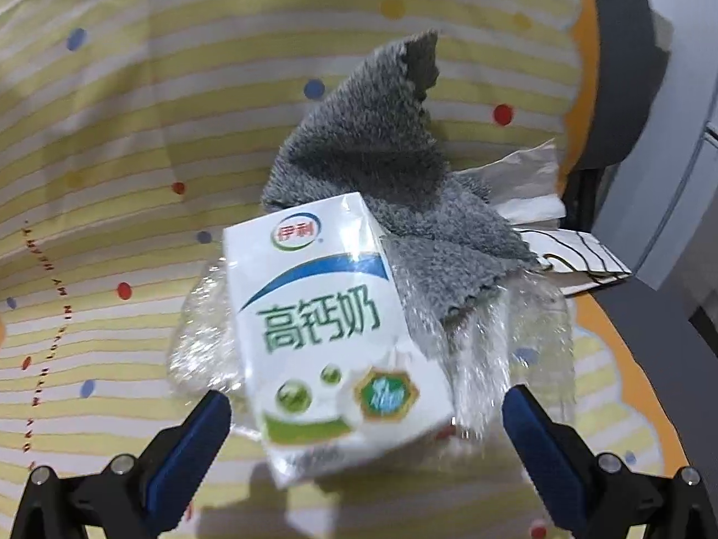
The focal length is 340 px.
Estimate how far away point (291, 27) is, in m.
0.13
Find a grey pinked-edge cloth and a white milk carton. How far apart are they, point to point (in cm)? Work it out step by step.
Grey pinked-edge cloth: at (368, 140), depth ≈ 15.9 cm
White milk carton: at (340, 386), depth ≈ 11.6 cm
Offset across the image ≈ 11.2 cm
Depth offset = 15.9 - 11.6 = 4.3 cm
Distance = sqrt(offset across the image^2 + depth offset^2) = sqrt(11.2^2 + 4.3^2) = 12.0 cm
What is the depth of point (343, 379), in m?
0.12
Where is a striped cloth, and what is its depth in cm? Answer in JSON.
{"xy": [114, 101], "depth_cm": 12.9}
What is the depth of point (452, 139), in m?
0.20
